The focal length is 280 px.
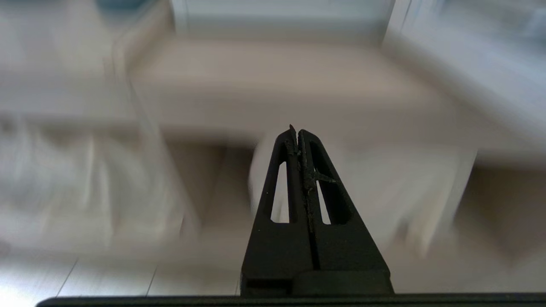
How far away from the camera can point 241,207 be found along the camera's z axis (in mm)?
790

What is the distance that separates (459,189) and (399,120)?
42.0 centimetres

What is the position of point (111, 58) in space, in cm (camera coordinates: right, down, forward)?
(-21.5, -12.5, 36.2)

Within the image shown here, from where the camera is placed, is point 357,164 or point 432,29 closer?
point 432,29

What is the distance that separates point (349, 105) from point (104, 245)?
894mm

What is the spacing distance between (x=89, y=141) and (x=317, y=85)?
60.4cm

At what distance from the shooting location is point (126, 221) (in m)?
0.765

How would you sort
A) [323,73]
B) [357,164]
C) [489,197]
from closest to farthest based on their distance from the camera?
[323,73] < [357,164] < [489,197]

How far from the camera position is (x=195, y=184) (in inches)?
25.96

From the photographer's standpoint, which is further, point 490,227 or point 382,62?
point 490,227

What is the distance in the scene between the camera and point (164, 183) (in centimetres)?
73.6

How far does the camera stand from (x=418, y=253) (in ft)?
2.375

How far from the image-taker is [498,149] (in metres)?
0.392

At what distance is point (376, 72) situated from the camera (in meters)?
0.384

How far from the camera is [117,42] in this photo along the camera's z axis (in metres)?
0.372

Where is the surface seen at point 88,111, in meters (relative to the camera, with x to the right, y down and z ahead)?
(-0.300, -0.069, 0.444)

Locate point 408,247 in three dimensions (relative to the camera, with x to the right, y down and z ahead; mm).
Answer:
(359, 250, 733)

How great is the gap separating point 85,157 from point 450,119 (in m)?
0.787

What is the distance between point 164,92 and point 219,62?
89 mm

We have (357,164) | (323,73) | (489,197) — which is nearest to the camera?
(323,73)

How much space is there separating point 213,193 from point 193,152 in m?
0.221

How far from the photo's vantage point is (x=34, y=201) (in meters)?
0.797
